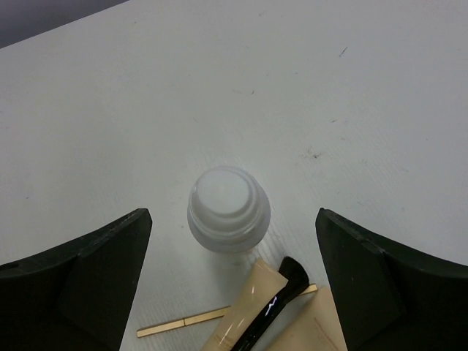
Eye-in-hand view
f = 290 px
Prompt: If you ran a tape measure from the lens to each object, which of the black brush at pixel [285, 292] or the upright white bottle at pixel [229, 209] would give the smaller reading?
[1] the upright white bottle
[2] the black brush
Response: 1

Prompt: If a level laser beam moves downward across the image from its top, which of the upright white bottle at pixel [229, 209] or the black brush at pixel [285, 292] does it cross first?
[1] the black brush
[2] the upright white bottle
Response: 2

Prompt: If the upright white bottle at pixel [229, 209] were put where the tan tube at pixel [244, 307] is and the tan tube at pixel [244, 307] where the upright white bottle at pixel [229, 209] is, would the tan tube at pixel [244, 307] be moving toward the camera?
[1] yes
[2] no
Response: 1

